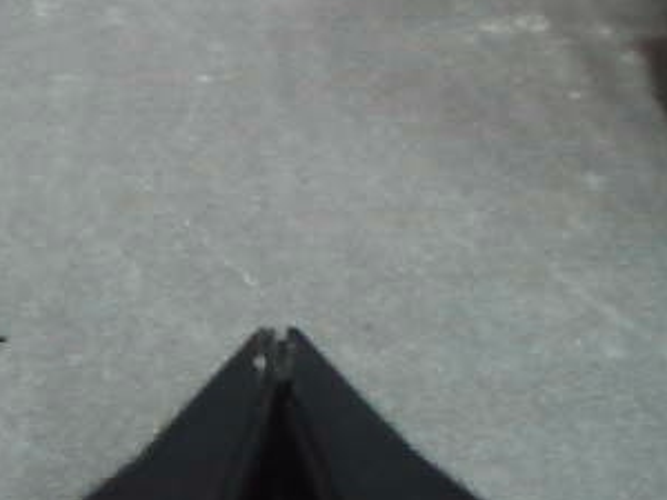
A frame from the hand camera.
What is the true 3D distance from point x=307, y=281 to point x=252, y=141? Reply in plain English.
~72 mm
What is the true 3D distance from point x=98, y=245 to point x=503, y=381? Reply in plain English.
~123 mm
What is the true 3D distance from point x=147, y=467 to point x=310, y=381? Reply in plain English.
~25 mm
Please tell me the depth of point x=503, y=381 as seen from the camera. Reply in plain English.
I'd say 273 mm.
Please report the distance between the lens and point x=310, y=381. Reply in plain English.
Roughly 114 mm.
Quick one: depth of point x=98, y=245? Reply in plain English.
That's 299 mm.
At what distance from the camera does point x=147, y=467 appear? Reply in plain English.
I'd estimate 94 mm.
